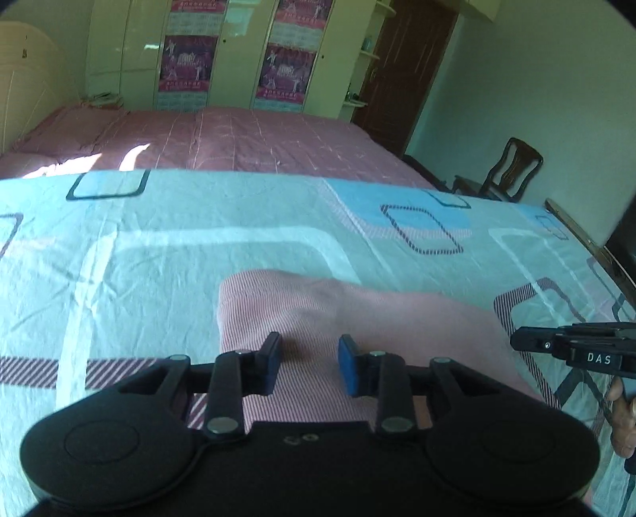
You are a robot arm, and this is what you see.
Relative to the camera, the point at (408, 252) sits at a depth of 336 mm.
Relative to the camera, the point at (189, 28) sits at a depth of 1386 mm.
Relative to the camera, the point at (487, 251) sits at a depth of 405 mm.
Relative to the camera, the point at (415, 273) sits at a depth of 310 mm.
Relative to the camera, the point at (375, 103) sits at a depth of 2685 mm.
